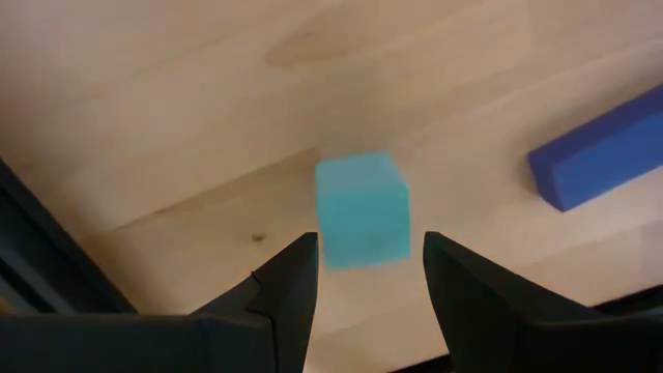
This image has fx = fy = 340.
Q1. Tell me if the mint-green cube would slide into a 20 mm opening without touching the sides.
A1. no

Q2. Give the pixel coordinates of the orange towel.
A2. orange towel not found

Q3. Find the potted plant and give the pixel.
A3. potted plant not found

